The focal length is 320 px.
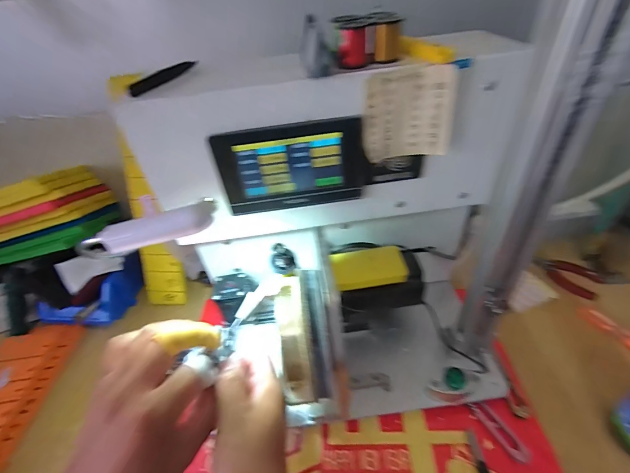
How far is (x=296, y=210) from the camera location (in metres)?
0.36

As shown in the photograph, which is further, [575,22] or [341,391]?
[341,391]

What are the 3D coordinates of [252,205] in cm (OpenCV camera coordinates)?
(-6.3, -3.2, 32.5)

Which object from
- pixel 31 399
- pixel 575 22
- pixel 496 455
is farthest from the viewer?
pixel 31 399

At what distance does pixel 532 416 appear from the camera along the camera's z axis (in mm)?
360

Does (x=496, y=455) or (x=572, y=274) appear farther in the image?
(x=572, y=274)

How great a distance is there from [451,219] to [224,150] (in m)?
0.32

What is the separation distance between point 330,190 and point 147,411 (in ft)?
0.76

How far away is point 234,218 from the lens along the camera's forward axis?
1.142ft

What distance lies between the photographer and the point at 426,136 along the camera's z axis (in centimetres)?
28.9

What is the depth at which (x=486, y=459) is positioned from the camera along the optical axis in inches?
13.28

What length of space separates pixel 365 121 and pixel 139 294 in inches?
18.29

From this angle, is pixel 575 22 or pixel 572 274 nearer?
pixel 575 22

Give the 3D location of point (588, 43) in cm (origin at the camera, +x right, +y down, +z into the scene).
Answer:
(15.9, -11.2, 18.5)

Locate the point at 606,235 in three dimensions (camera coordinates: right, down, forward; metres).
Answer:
(0.455, -0.002, 0.498)

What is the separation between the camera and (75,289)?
48.1 centimetres

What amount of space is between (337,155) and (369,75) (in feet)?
0.24

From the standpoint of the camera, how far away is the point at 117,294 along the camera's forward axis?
505 millimetres

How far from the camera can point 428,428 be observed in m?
0.36

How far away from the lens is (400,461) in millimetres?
345

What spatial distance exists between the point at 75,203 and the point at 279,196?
432mm

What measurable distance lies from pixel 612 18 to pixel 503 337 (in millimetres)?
396

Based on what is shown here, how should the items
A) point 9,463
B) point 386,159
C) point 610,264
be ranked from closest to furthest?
point 386,159, point 9,463, point 610,264
